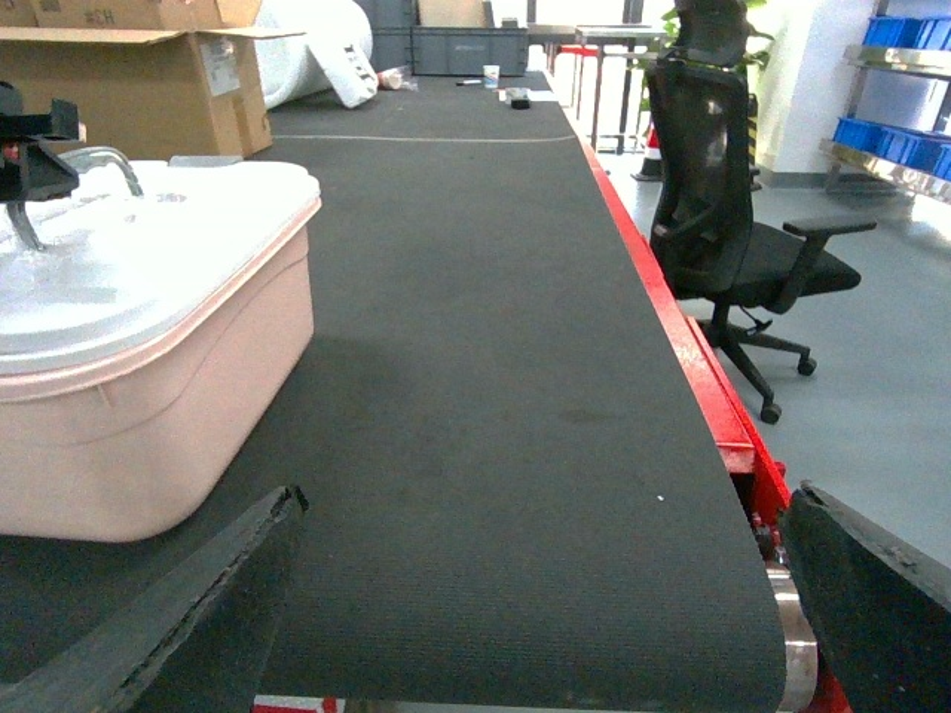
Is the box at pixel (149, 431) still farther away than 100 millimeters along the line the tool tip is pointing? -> Yes
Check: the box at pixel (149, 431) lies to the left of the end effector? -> Yes
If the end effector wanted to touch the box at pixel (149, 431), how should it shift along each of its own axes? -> Left 191 millimeters, then down 117 millimeters, then forward 180 millimeters
